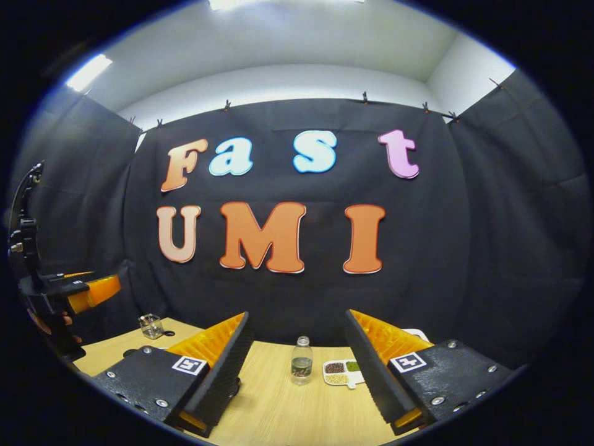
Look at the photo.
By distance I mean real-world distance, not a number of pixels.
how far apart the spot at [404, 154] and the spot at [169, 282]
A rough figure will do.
approx. 120 cm
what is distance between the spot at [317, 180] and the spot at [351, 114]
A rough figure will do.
approx. 40 cm
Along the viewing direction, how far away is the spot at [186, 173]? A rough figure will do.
approx. 78 cm
